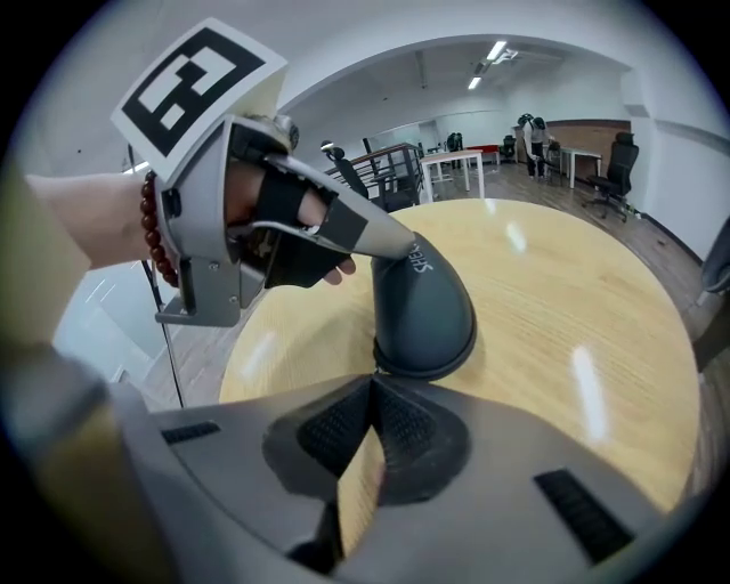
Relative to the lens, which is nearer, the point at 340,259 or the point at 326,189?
the point at 326,189

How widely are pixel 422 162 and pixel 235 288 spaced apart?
8.514 ft

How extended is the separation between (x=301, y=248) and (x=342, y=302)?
0.097 m

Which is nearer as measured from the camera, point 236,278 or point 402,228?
point 236,278

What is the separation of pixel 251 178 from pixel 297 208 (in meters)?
0.034

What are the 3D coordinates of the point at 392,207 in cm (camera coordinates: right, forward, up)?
(23.4, 164.7, 83.8)

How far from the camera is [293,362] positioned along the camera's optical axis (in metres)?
0.152

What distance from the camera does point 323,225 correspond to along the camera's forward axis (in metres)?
0.100

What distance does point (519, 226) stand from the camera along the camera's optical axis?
8.37 inches

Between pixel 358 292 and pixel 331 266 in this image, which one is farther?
pixel 358 292

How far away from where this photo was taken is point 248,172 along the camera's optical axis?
7.7 centimetres

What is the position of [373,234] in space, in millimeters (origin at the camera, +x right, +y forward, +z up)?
(2, 112, 37)

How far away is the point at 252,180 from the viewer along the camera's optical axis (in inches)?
3.16

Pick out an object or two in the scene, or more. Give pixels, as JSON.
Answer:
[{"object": "case", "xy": [428, 314]}]

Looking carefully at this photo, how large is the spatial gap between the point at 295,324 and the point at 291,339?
2.1 cm

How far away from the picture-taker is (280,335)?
186mm

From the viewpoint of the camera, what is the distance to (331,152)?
4.760 ft

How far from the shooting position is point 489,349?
111 millimetres
